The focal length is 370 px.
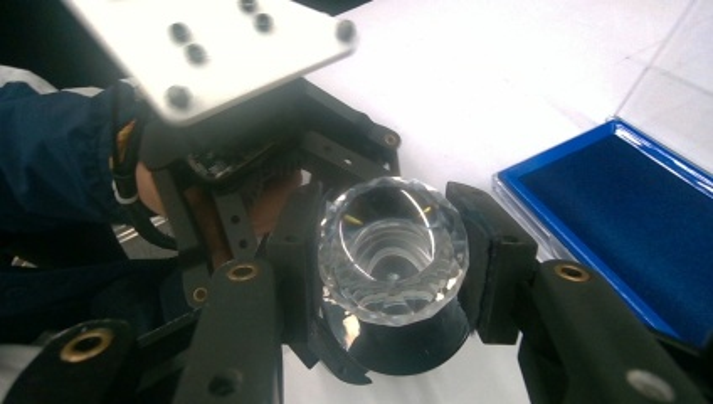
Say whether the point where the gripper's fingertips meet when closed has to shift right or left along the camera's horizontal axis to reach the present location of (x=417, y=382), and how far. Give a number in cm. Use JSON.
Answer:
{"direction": "right", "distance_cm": 2.1}

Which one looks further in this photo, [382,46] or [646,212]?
[382,46]

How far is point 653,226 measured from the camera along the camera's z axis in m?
0.179

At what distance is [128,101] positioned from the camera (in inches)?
7.90

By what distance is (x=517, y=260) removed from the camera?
0.075 m

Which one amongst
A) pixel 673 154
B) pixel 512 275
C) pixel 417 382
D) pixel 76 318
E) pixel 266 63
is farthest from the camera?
pixel 76 318

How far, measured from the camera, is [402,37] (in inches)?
14.80

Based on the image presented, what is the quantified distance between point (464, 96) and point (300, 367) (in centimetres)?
23.3

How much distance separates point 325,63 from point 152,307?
0.258 meters

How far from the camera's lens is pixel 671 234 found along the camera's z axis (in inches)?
6.86

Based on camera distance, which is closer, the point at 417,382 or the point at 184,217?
the point at 184,217

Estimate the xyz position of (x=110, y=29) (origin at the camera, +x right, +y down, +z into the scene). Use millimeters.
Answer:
(-61, -43, 91)

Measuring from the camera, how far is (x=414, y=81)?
1.062ft

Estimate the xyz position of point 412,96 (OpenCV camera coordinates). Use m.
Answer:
(0.048, -0.089, 0.311)

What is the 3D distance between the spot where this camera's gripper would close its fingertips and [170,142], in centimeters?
9.1

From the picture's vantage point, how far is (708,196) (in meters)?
0.181

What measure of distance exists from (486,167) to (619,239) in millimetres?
89

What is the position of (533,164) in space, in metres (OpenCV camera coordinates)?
(0.107, -0.022, 0.218)

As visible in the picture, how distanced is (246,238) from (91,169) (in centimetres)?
13.8

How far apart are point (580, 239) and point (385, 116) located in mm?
174

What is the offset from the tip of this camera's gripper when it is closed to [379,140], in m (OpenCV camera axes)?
(0.002, -0.034, 0.053)

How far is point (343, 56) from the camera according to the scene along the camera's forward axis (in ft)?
0.367

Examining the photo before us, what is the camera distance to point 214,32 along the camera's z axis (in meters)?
0.098

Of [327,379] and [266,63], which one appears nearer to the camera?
[266,63]

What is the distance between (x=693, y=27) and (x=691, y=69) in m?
0.057

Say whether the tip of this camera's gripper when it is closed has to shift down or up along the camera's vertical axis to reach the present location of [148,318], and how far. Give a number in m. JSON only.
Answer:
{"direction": "down", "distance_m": 0.082}

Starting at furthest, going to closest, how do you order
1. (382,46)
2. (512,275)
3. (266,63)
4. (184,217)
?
(382,46), (184,217), (266,63), (512,275)
